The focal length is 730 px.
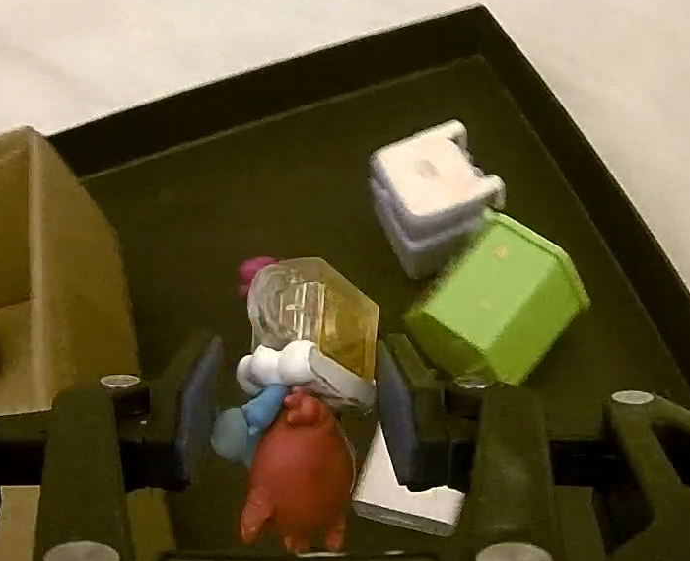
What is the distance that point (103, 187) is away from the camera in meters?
0.347

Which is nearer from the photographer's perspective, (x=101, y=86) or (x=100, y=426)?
(x=100, y=426)

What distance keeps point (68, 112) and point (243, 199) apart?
0.148 metres

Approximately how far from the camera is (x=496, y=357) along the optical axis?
0.774ft

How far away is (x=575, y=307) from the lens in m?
0.251

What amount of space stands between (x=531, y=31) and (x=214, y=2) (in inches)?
8.09

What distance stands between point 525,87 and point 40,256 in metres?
0.226

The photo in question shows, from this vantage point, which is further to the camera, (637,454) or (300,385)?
(300,385)

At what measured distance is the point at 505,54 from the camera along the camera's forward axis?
0.334 metres

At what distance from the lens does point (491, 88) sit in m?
0.350

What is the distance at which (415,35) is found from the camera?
0.345 metres

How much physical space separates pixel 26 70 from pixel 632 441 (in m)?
0.458

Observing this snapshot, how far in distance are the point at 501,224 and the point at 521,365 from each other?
0.049 metres

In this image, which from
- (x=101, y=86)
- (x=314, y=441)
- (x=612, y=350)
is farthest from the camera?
(x=101, y=86)

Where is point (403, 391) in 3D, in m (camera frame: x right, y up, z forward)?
(0.009, -0.017, 0.108)

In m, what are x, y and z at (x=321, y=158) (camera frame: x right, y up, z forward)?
(-0.011, 0.057, 0.339)

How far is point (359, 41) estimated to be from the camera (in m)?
0.340

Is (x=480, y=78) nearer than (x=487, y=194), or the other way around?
(x=487, y=194)

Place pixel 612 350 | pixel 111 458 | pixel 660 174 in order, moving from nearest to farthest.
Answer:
pixel 111 458 → pixel 612 350 → pixel 660 174

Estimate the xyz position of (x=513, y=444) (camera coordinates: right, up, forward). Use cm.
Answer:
(1.9, -1.9, 8.1)

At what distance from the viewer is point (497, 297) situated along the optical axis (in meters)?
0.240

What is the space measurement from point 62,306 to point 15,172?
0.236 feet

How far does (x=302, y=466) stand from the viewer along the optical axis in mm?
120
